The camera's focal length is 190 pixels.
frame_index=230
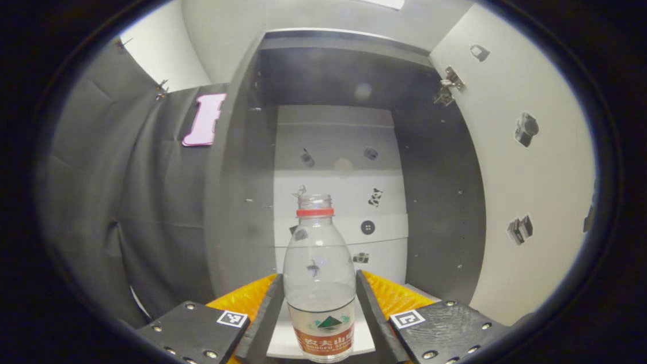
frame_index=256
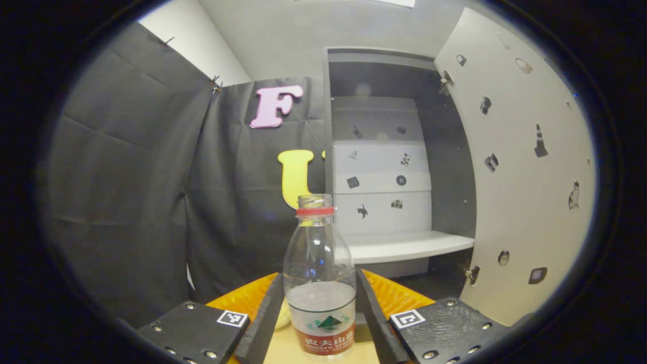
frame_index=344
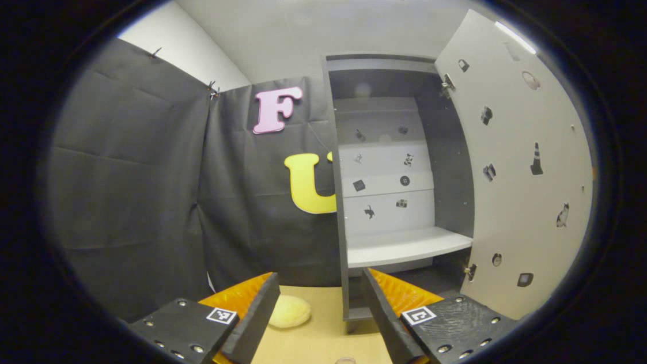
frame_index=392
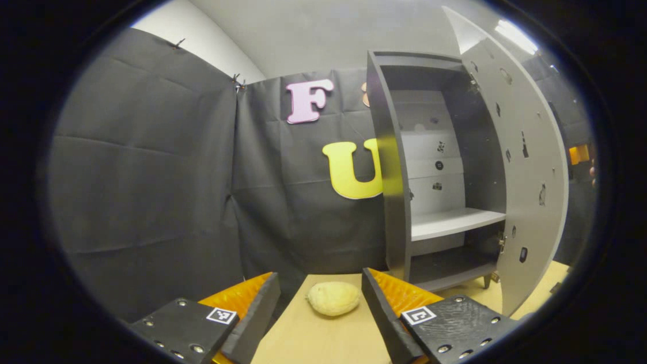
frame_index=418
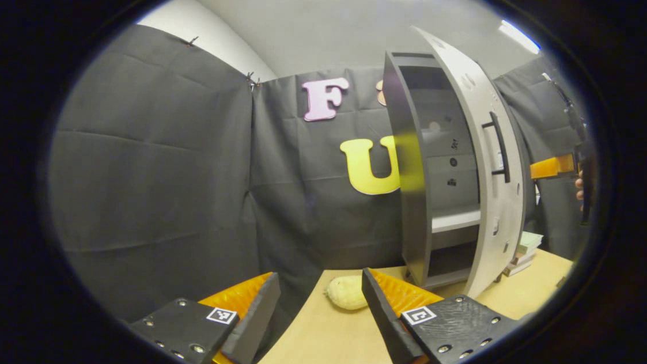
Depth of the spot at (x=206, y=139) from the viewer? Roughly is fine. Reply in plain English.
It's about 623 millimetres away.
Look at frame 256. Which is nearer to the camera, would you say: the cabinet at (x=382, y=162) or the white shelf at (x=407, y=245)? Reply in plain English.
The white shelf, by the look of it.
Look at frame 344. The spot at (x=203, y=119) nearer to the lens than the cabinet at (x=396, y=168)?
no
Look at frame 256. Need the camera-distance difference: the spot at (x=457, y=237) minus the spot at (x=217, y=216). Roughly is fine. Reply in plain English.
Close to -330 millimetres.
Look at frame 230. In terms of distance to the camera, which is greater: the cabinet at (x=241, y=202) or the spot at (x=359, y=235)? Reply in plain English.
Farther: the spot at (x=359, y=235)
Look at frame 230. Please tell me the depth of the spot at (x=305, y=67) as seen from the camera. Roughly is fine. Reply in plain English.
Somewhere near 295 millimetres.
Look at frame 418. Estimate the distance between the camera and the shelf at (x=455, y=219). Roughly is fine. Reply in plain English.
413 millimetres.
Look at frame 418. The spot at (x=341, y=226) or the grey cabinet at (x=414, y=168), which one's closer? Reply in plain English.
The grey cabinet at (x=414, y=168).
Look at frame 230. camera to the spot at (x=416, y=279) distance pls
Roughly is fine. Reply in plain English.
The camera is 347 millimetres from the spot at (x=416, y=279).
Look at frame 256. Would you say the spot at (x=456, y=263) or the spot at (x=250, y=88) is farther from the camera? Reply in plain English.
The spot at (x=250, y=88) is more distant.
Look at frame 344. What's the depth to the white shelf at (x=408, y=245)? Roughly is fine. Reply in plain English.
Estimated at 416 millimetres.
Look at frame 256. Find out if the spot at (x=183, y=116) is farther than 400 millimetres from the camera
yes
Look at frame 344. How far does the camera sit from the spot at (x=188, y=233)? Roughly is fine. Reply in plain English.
I'd say 632 millimetres.
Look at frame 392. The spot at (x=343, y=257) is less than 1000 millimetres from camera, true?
yes
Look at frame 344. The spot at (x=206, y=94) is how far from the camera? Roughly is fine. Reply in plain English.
I'd say 838 millimetres.
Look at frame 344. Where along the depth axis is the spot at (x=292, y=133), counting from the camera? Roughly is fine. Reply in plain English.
816 millimetres or so.
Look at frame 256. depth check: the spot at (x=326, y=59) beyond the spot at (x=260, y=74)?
no
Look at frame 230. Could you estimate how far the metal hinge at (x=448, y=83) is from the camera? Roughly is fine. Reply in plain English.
That's 222 millimetres.
